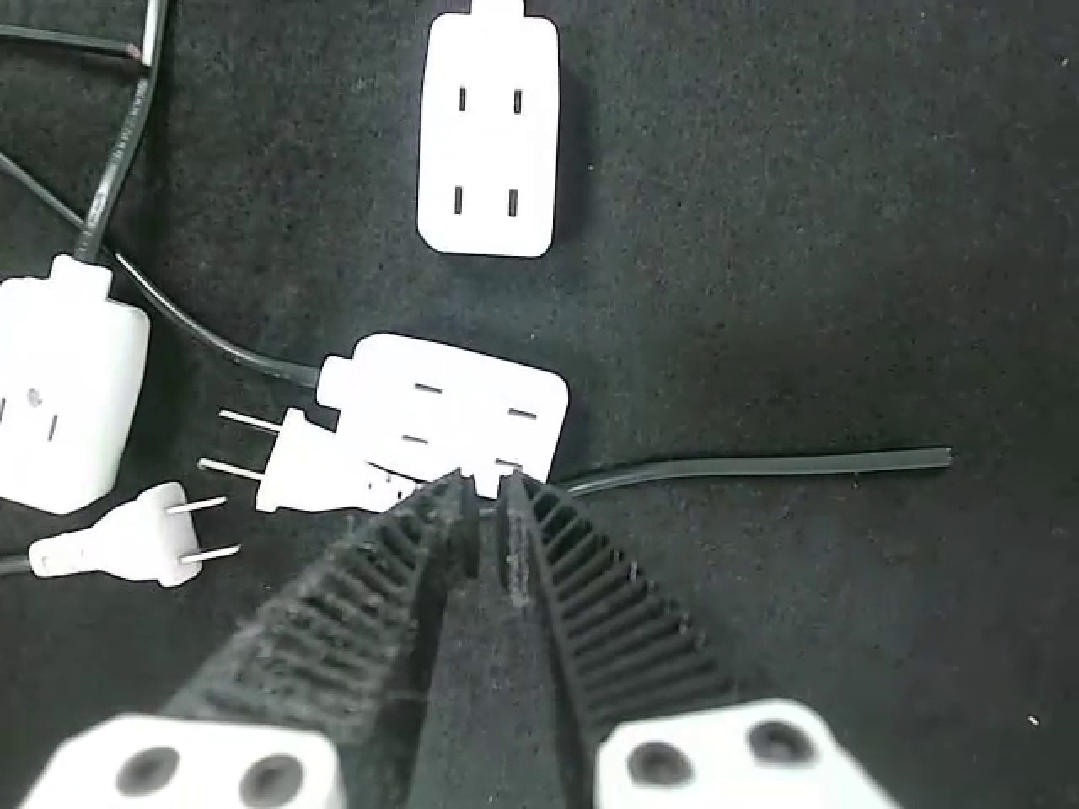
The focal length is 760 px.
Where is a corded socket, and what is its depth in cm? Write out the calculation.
Pixel: (59, 403)
Edges: (75, 258), (75, 509)
Apparent size = 509 - 258 = 251 px
True size: about 5.7 cm
Depth = focal length * true size / apparent size = 760 * 5.7 / 251 = 17.3 cm
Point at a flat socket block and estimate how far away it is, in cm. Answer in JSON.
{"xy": [452, 413], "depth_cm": 17.1}
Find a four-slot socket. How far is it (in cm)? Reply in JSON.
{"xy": [488, 135], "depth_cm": 16.4}
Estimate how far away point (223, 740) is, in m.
0.076
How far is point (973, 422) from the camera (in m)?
0.185
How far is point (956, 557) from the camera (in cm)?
18.8
